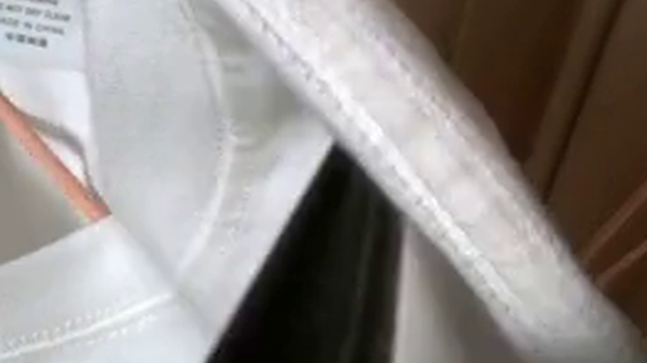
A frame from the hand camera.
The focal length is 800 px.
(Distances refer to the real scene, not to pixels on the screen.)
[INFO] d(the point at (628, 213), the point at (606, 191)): 1.6 in
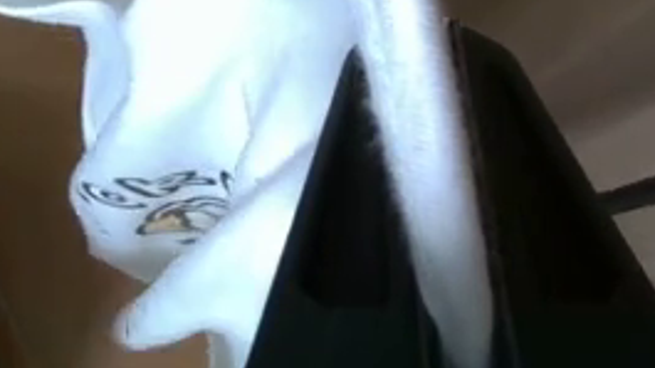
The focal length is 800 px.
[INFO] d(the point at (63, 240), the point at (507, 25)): 29.1 in
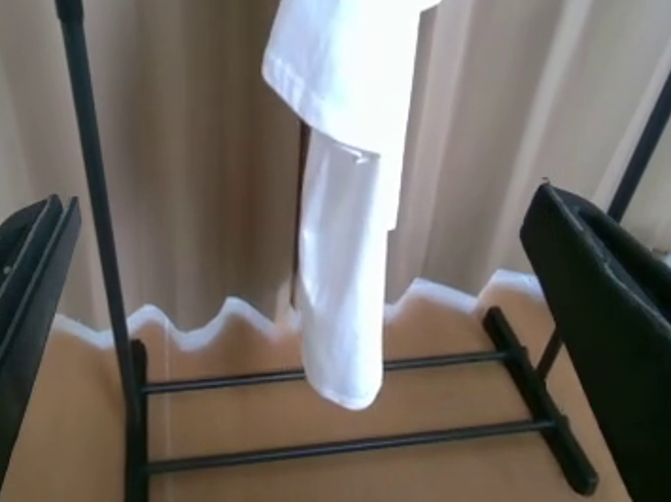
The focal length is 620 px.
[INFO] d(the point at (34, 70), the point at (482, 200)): 34.7 in
